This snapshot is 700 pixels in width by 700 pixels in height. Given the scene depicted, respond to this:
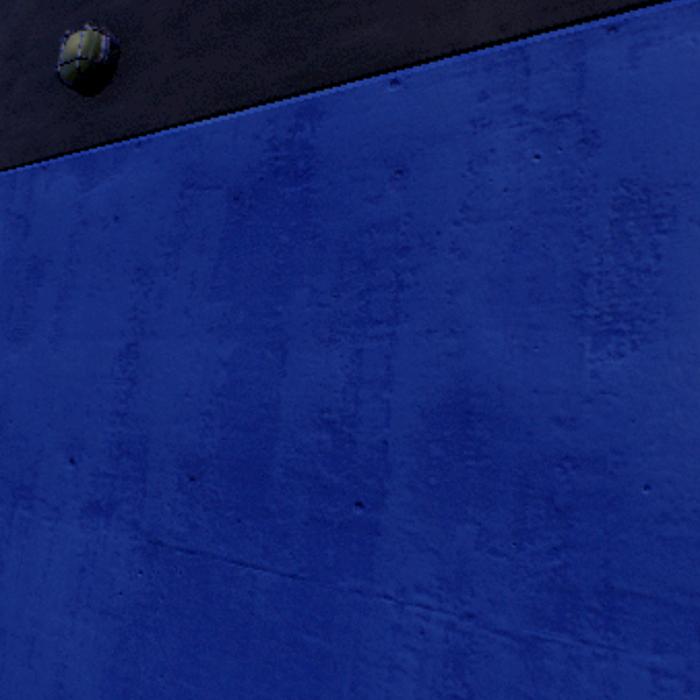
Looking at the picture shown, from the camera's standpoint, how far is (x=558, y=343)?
8.06 ft

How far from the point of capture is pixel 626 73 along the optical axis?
2521mm

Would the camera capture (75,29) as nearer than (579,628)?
No

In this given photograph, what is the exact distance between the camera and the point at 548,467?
93.7 inches

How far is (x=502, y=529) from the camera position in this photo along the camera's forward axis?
243cm

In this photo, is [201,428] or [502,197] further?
[201,428]

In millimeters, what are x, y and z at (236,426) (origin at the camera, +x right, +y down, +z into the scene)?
(-548, 386, 3356)

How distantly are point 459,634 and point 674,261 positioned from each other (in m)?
1.59

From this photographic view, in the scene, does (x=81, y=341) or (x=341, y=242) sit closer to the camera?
(x=341, y=242)

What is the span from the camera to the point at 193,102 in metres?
4.12

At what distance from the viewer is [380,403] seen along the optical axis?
113 inches

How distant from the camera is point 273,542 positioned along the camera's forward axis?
3.07m

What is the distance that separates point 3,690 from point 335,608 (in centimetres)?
245

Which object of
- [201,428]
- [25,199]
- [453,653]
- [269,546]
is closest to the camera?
[453,653]

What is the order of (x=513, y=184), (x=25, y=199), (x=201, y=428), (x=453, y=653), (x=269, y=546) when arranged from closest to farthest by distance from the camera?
(x=453, y=653) < (x=513, y=184) < (x=269, y=546) < (x=201, y=428) < (x=25, y=199)

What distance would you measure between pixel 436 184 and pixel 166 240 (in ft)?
5.88

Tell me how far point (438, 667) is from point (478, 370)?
1155mm

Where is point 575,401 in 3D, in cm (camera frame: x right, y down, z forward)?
(84, 19, 237)

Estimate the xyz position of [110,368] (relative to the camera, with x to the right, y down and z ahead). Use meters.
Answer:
(-1.39, 0.12, 4.05)

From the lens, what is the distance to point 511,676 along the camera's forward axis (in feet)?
7.56

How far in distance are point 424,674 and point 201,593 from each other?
1.26 meters

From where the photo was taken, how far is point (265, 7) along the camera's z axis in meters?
3.91

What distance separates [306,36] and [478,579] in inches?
115
